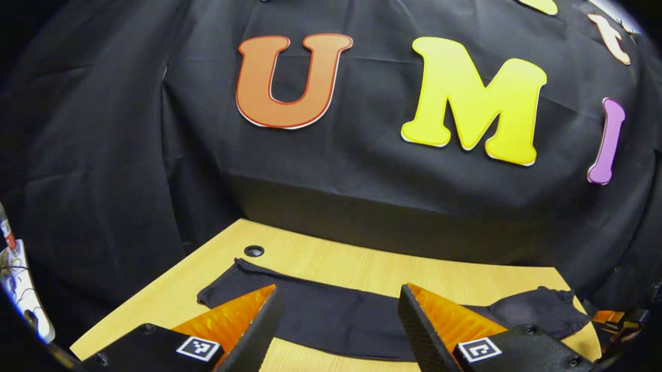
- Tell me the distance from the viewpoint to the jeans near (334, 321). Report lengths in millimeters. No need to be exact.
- 389 mm.
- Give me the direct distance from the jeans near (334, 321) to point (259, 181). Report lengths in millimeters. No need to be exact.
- 437 mm.
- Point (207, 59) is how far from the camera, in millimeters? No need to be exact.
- 567 mm.
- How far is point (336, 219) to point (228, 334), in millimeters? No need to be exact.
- 553 mm.
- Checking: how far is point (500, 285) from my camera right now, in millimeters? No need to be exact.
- 483 mm.
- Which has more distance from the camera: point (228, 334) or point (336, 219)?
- Point (336, 219).
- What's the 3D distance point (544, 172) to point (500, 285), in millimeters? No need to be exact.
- 365 mm.
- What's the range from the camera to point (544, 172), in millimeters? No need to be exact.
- 426 mm.
